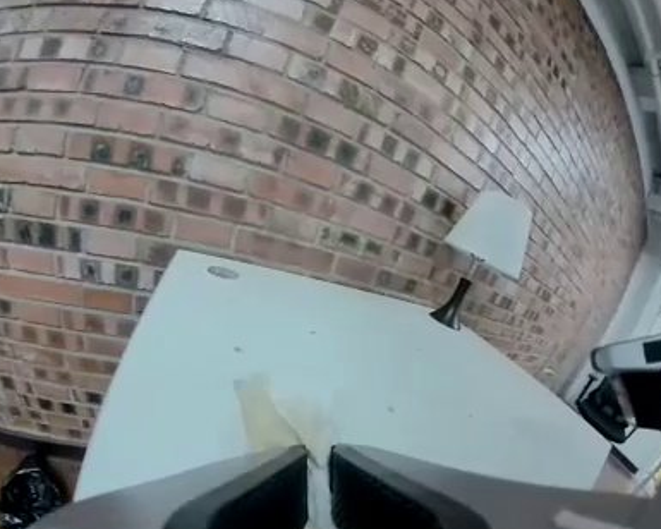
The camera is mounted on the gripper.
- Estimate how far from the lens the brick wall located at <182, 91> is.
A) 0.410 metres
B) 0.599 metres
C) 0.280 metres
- A
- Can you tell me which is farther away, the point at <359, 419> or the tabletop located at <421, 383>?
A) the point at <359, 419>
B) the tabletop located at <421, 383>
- B
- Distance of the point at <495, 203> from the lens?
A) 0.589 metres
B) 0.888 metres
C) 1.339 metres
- A
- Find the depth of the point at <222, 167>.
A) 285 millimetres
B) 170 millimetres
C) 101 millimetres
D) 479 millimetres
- D
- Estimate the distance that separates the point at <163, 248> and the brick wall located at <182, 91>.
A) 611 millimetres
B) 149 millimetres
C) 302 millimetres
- C
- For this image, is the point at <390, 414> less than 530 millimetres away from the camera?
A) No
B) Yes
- B
